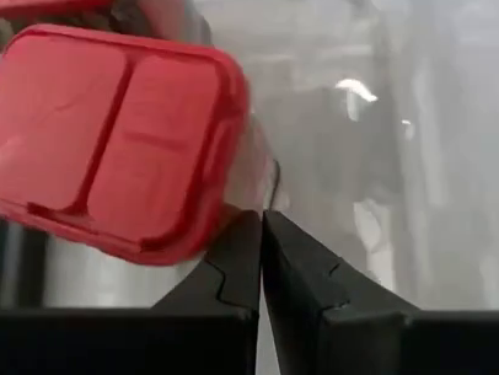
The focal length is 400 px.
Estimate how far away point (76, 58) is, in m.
0.09
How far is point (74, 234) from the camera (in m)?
0.09
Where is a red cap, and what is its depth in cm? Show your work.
Position in the image: (96, 155)
Endpoints: (75, 240), (129, 37)
Size in pixels = √((129 − 75)² + (240 − 37)²) = 210 px
Actual size ≈ 4.7 cm
Depth = focal length × actual size / size in pixels = 400 × 4.7 / 210 = 9.0 cm
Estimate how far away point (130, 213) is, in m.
0.08
